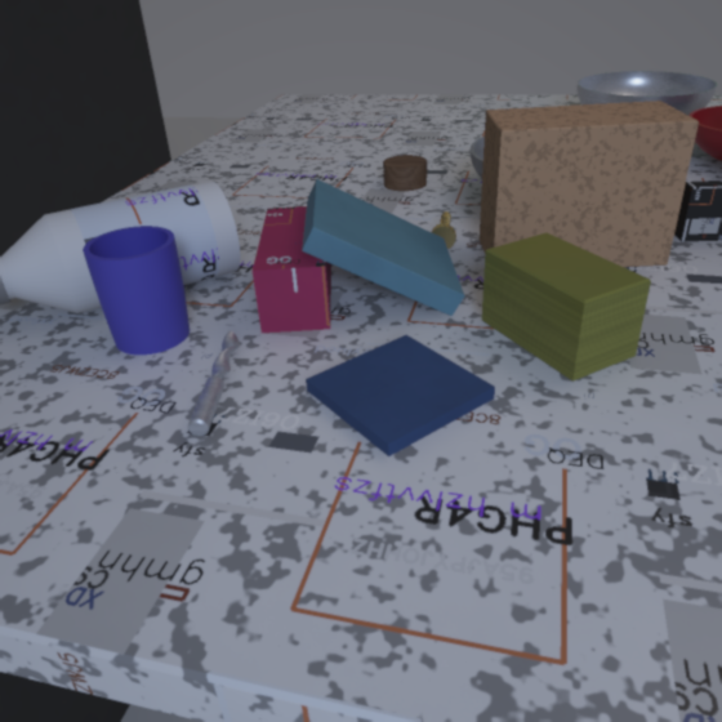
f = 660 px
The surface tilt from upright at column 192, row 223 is 33°.
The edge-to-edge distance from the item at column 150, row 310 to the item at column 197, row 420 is 29mm.
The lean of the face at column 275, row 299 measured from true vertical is 0°.
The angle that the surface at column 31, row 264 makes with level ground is 63°.
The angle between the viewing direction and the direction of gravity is 57°.
